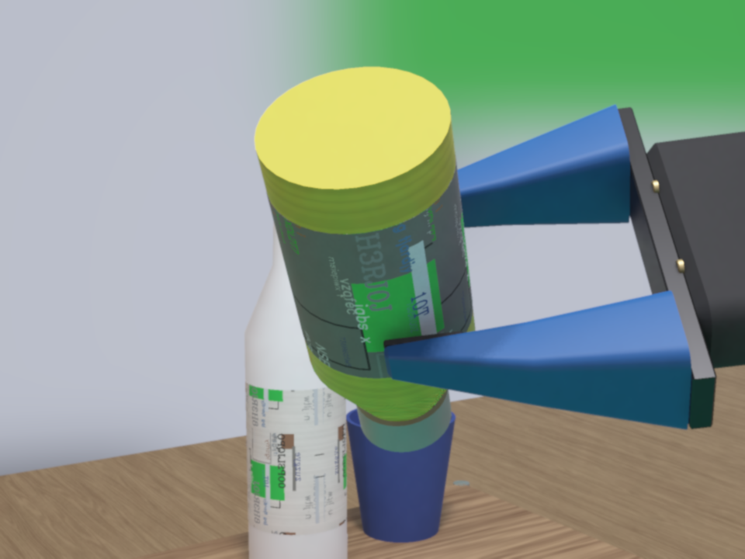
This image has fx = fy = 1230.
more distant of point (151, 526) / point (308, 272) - Point (151, 526).
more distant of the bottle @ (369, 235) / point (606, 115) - Point (606, 115).
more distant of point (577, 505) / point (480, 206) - Point (577, 505).
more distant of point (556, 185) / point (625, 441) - Point (625, 441).
